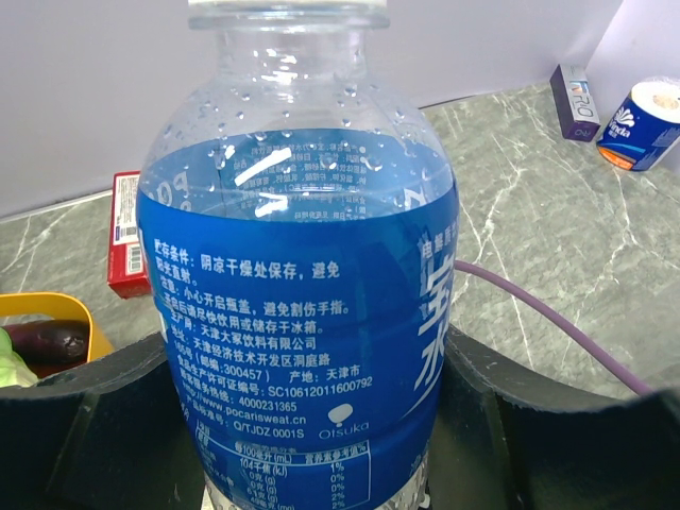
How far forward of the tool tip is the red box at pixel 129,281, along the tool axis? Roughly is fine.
0.21 metres
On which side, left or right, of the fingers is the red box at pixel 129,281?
left
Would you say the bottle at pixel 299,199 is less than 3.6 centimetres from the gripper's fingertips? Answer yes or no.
no
